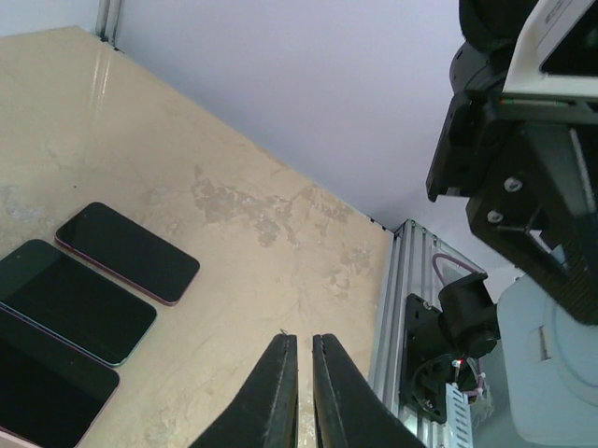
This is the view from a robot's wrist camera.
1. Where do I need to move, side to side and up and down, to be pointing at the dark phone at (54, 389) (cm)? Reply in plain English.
20.1 centimetres left and 17.4 centimetres down.
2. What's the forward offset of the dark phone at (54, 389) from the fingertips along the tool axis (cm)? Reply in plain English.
Close to 13.2 centimetres.
